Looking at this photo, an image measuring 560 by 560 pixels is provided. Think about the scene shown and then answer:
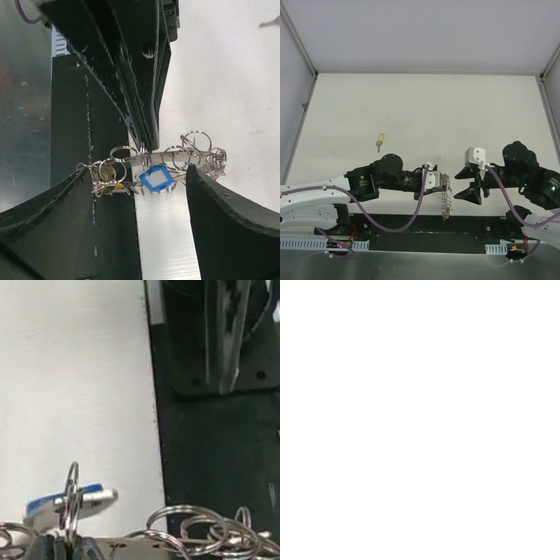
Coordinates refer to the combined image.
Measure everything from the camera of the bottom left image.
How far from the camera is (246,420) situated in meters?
0.380

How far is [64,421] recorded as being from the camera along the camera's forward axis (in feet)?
1.258

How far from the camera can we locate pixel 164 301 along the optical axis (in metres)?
0.415

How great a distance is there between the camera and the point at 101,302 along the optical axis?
1.400 ft

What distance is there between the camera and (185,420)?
1.250 ft

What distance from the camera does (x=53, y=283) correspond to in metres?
0.436

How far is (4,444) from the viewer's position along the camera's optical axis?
1.236 ft

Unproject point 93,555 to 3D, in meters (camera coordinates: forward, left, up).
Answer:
(0.123, 0.010, -0.028)

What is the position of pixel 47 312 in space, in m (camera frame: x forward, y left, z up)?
(0.425, 0.066, 0.075)

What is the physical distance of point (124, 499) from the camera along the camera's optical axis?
0.357 m

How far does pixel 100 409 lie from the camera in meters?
0.387

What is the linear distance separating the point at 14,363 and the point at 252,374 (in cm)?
15.6

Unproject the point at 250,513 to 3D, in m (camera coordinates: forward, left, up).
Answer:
(0.351, -0.063, -0.055)
